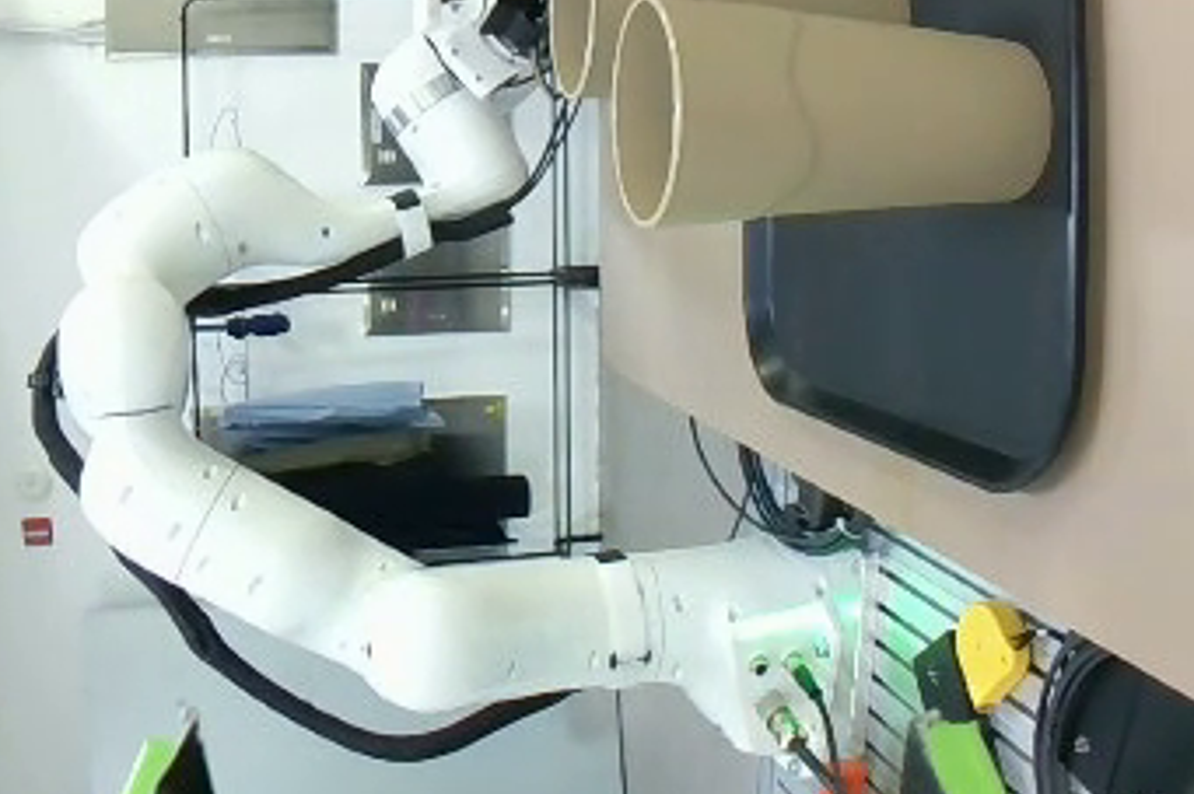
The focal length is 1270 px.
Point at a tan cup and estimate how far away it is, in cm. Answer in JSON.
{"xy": [754, 110], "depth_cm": 42.4}
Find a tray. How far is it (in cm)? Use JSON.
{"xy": [919, 327], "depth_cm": 57.6}
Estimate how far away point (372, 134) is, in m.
4.17
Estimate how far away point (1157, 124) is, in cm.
40.1
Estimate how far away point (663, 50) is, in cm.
48.0
